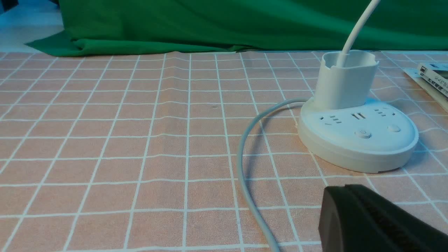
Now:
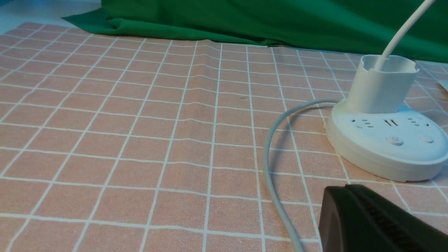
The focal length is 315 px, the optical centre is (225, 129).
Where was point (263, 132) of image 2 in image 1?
[236, 139]
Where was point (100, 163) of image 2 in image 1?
[71, 191]
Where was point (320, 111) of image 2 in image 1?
[291, 111]
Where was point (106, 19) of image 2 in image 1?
[71, 41]
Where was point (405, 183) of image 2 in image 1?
[377, 174]
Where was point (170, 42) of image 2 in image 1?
[138, 57]
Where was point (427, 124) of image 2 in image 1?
[393, 114]
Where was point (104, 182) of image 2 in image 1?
[77, 210]
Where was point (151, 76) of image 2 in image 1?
[120, 94]
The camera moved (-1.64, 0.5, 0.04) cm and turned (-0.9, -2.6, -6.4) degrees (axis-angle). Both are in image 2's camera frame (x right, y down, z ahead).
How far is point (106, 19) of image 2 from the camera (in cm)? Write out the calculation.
Same point in image 1: (71, 41)
Lens distortion: small
With the camera's turn undone = (71, 41) rotated by (0.9, 2.6, 6.4) degrees = (98, 22)
Disparity in x = 98 - 106 = -8 px, too small to triangulate
Depth ≈ 63.0 cm
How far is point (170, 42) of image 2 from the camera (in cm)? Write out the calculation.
Same point in image 1: (138, 57)
Lens distortion: small
With the camera's turn undone = (138, 57) rotated by (0.9, 2.6, 6.4) degrees = (162, 44)
Disparity in x = 162 - 170 = -8 px, too small to triangulate
Depth ≈ 60.5 cm
